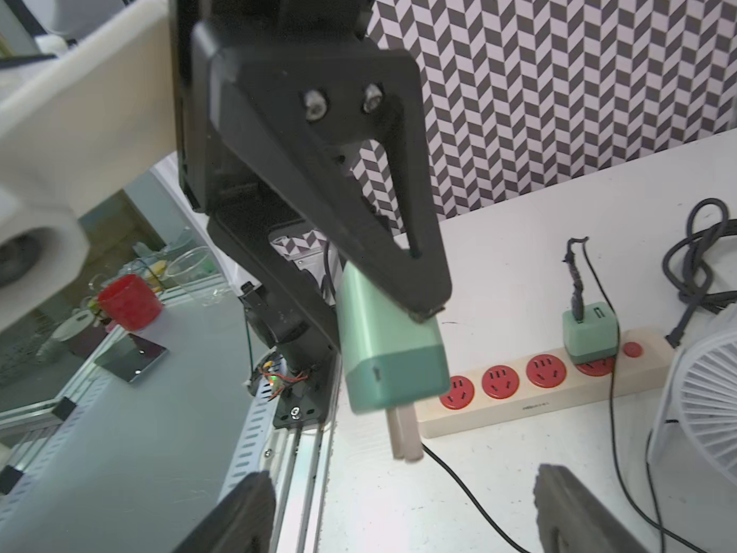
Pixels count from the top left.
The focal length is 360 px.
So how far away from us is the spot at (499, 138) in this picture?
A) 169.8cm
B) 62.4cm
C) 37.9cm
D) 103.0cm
B
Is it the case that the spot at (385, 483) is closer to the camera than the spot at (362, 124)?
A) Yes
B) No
B
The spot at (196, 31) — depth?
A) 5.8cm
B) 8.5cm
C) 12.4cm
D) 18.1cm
B
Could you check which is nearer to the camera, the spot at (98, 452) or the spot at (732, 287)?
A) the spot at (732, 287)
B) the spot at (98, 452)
A
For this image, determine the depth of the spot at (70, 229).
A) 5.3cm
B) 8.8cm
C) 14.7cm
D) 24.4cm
B
